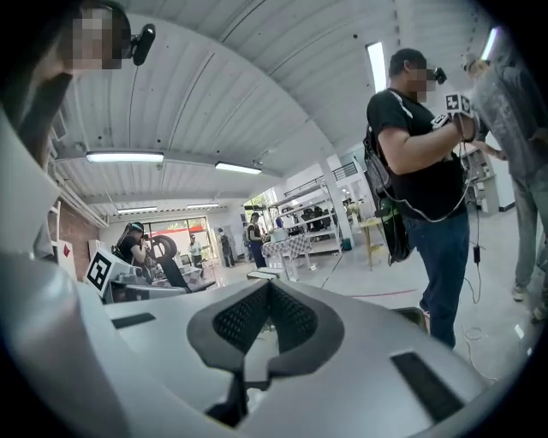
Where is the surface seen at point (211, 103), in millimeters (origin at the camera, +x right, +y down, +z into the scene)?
(-843, -1565, 1356)

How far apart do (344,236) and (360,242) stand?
1.664 feet

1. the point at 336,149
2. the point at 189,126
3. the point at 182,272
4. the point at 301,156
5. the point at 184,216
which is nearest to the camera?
the point at 182,272

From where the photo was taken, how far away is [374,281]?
1.33 meters

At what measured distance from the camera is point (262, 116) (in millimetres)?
1852

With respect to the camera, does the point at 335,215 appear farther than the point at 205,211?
No

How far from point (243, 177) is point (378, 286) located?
4.00 metres

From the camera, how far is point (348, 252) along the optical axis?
8.885ft

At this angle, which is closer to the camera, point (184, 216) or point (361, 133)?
point (361, 133)

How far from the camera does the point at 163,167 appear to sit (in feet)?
7.11

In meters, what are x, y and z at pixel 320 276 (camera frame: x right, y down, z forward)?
(0.839, 1.056, 2.066)

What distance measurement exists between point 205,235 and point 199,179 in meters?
2.05

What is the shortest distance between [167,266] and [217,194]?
4.03 meters

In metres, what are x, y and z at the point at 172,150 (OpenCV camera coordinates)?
(-1.844, -1.225, 1.874)

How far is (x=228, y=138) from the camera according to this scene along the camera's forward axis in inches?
83.98

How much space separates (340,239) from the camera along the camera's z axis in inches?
125.56

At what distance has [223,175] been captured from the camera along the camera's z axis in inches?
134.26

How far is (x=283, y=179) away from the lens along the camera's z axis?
419.4 cm

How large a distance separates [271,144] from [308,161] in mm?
1484

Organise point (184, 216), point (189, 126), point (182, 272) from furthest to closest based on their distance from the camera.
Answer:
point (184, 216) → point (189, 126) → point (182, 272)

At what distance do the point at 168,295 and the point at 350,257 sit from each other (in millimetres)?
2952

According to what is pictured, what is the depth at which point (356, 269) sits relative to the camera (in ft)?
6.01
